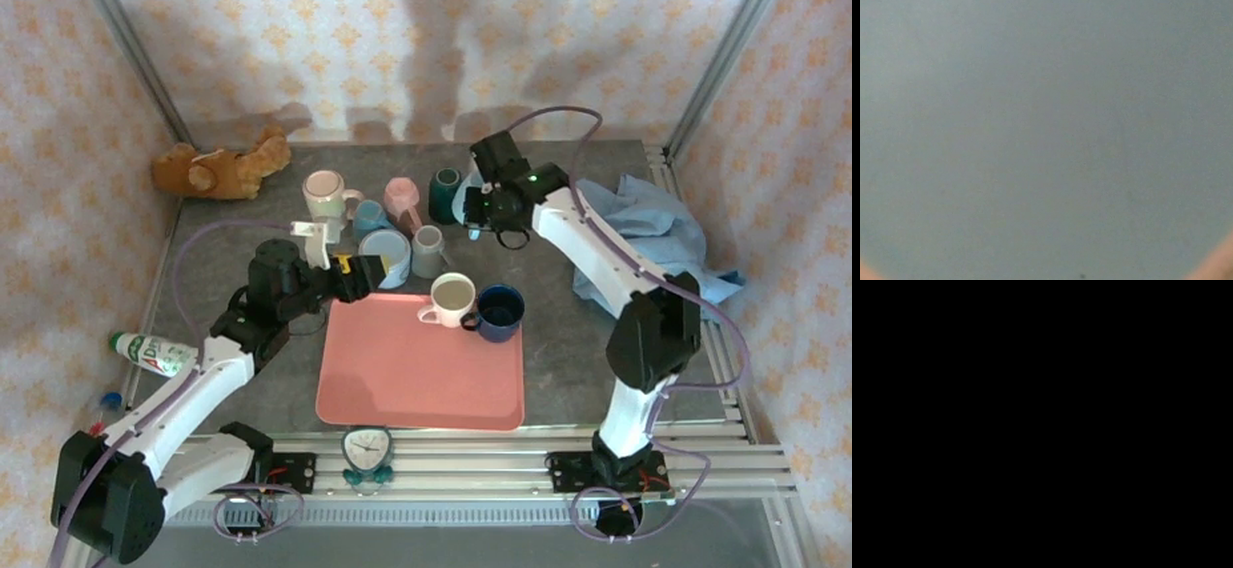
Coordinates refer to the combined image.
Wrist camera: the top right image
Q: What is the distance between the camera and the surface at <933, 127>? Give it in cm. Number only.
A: 5.2
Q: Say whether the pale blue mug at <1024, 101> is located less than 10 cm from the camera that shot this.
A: yes
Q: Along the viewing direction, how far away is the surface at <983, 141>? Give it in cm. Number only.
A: 5.3
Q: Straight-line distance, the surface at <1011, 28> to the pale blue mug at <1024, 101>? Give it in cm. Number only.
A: 1.1
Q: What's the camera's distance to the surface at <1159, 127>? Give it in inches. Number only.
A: 2.2
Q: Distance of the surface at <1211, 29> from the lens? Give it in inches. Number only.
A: 2.2
